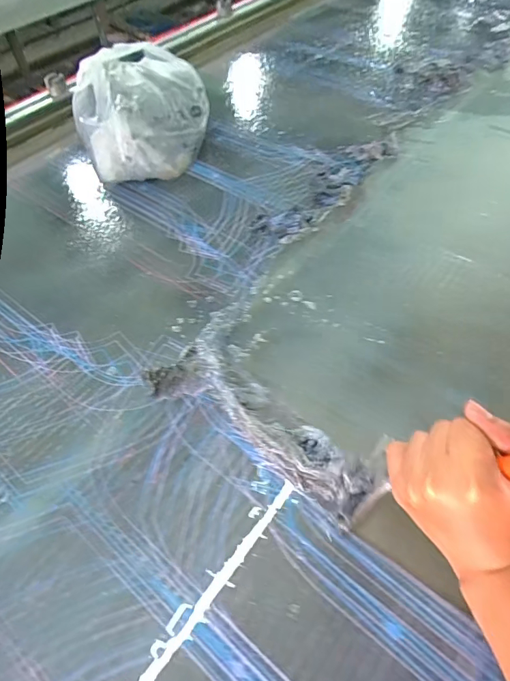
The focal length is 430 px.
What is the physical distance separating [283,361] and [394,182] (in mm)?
370

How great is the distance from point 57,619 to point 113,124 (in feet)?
2.039

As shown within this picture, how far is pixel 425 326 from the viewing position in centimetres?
49.0

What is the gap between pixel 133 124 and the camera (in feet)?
2.095

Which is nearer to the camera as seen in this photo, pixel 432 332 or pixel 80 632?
pixel 80 632

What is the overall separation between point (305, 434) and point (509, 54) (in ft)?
3.234

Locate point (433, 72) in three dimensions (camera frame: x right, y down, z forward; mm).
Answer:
(357, -534, 853)

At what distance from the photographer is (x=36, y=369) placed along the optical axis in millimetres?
487

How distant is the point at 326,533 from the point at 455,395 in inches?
7.61

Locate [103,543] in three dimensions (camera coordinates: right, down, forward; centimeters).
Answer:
(-13.2, 17.6, 37.2)

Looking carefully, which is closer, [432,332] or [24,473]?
[24,473]

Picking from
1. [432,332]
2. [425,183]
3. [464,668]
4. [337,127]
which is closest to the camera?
[464,668]

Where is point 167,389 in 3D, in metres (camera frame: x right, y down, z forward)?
(-0.093, 0.052, 0.452)

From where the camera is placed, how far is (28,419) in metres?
0.449

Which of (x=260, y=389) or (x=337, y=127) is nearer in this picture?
(x=260, y=389)

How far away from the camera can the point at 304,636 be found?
1.063 feet

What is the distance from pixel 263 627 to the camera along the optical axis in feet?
1.078

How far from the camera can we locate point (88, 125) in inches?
26.12

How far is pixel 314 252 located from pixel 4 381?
0.410 meters

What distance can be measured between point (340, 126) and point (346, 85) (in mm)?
159

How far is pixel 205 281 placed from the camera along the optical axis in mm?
555

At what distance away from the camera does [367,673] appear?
0.309 meters

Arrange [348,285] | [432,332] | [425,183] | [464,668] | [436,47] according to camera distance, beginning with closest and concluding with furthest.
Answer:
1. [464,668]
2. [432,332]
3. [348,285]
4. [425,183]
5. [436,47]
